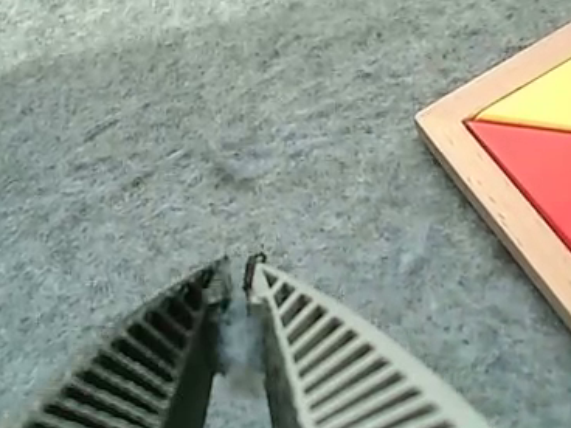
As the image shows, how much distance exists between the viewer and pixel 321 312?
0.115 meters

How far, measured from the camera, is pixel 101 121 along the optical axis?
0.228 m

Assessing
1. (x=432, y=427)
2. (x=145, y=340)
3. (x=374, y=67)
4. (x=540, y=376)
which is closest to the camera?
(x=432, y=427)

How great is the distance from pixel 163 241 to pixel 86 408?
111 mm

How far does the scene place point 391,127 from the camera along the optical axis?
0.200 meters

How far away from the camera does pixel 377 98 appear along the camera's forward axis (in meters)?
0.205

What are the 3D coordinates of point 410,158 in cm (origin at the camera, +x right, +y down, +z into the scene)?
(3.4, -1.5, 19.4)

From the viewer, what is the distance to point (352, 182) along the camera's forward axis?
0.640ft

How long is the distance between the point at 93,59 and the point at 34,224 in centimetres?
6.3

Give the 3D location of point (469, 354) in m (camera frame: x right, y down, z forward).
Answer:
(0.043, 0.033, 0.168)

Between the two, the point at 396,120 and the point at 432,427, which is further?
the point at 396,120

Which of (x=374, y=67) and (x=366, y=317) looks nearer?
(x=366, y=317)

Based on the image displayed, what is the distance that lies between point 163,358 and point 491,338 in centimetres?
9.2

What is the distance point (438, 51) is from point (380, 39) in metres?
0.018

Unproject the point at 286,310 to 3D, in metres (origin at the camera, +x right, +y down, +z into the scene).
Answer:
(0.000, 0.016, 0.116)

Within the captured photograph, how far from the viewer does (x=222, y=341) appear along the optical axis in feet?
0.407

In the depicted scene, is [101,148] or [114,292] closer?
[114,292]

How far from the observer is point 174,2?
9.60 inches

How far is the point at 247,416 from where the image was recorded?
175mm

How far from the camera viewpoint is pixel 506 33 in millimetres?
203

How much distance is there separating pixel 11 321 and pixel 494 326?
13.3 centimetres

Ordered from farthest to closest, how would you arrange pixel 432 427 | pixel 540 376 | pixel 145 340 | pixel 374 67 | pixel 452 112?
pixel 374 67 → pixel 452 112 → pixel 540 376 → pixel 145 340 → pixel 432 427

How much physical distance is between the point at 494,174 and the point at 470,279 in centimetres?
2.7
